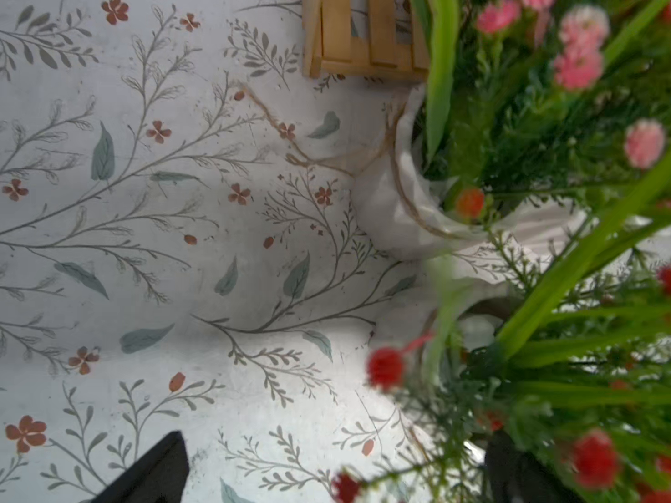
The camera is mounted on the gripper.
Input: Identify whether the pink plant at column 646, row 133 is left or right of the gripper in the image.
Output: The pink plant at column 646, row 133? right.
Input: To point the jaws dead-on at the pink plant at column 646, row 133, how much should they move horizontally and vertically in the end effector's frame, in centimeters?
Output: Move 7.6 cm to the right and 8.3 cm up.
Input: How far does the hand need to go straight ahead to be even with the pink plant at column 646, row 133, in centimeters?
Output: 1.9 cm along the approach axis.
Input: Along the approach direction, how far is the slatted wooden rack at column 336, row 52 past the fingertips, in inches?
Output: It's 7.2 in.
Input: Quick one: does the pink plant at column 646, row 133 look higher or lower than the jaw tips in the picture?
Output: The pink plant at column 646, row 133 is higher in the picture.
